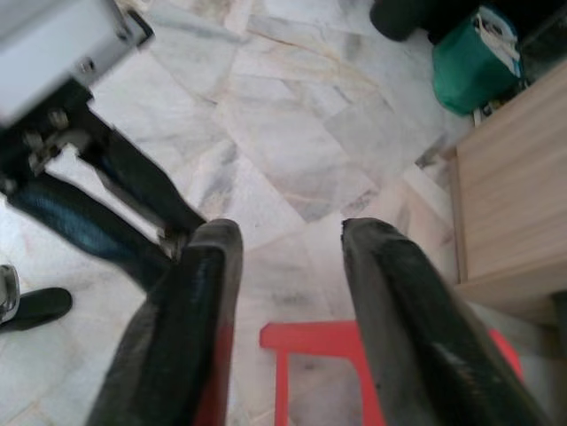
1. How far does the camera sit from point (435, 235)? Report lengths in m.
approx. 1.245 metres
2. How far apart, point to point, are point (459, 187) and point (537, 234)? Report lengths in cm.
approx. 36.8 centimetres
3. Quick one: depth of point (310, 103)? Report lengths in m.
approx. 1.282 metres
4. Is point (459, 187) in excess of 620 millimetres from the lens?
yes
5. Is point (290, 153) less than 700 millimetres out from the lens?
no
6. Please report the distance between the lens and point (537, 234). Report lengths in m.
approx. 0.929 metres
